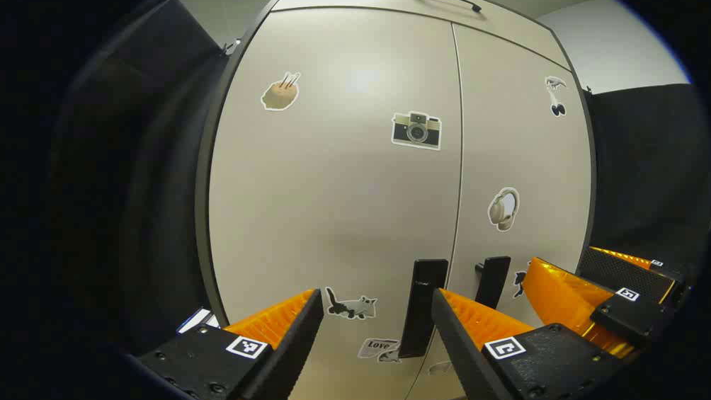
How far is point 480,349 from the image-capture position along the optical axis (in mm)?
66

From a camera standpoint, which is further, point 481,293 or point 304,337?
point 481,293

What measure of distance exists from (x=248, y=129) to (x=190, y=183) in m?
0.477

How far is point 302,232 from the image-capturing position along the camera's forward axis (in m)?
0.206

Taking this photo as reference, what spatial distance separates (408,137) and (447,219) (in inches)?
3.81

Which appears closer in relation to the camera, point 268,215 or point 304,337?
point 304,337

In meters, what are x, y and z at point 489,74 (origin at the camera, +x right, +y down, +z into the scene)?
(0.154, -0.169, 0.193)

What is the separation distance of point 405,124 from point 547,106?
206 mm

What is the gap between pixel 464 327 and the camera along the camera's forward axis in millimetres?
88

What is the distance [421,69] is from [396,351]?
0.372 m

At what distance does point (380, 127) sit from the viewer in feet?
0.661

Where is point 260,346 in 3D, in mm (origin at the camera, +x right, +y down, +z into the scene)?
(-42, 70, 70)

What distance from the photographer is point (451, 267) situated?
0.674 ft

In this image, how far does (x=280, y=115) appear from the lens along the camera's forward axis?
199 millimetres

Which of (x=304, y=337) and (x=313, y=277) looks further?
(x=313, y=277)

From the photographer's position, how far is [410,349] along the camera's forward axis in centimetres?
18.4

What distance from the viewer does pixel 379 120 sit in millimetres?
201

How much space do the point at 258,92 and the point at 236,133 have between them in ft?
0.176

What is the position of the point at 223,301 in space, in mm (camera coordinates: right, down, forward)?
(-158, 135, 207)

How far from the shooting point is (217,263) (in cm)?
20.4

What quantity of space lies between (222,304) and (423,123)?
0.318 m
